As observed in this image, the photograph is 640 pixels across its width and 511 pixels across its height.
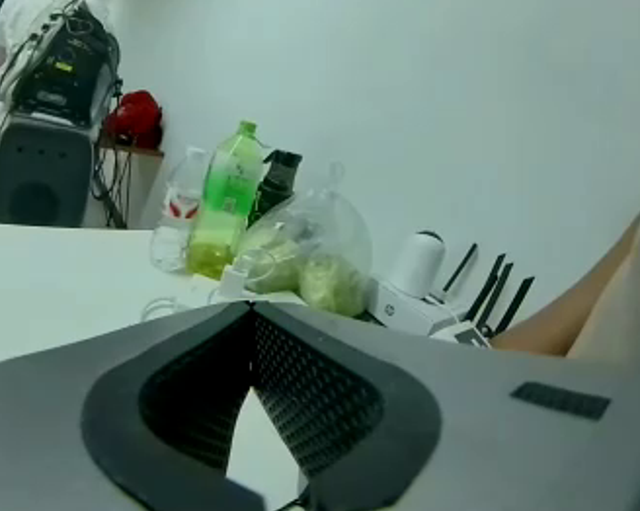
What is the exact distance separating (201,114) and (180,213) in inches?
36.79

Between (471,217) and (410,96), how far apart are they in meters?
0.320

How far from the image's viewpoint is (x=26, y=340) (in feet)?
0.831

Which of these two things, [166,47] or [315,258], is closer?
[315,258]

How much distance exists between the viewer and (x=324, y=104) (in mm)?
804

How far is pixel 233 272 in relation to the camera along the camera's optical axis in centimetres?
44.6

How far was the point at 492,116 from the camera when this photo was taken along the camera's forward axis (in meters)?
0.577

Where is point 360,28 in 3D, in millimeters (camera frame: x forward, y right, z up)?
(698, 149, 633)

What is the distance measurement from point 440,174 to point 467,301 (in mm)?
283

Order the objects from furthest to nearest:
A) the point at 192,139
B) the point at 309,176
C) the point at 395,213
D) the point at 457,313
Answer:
the point at 192,139
the point at 309,176
the point at 395,213
the point at 457,313

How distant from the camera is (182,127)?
4.080ft

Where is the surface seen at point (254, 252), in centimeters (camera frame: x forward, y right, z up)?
(49.2, -10.7, 0.2)

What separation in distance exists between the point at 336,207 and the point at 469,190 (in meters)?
0.333

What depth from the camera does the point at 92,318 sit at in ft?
1.101

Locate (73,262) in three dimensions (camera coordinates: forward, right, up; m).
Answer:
(0.393, -0.395, -0.037)

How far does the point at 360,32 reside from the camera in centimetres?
70.0

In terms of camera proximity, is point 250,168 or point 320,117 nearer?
point 250,168

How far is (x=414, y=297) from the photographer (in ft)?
1.810

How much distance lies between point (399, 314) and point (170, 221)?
1.373 ft

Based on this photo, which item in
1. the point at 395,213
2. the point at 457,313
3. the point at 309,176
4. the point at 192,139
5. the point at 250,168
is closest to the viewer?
the point at 250,168

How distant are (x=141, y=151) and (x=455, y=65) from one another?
57.84 inches

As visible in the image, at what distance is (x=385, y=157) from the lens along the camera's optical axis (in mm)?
730

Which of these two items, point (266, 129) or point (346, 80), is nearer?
point (346, 80)
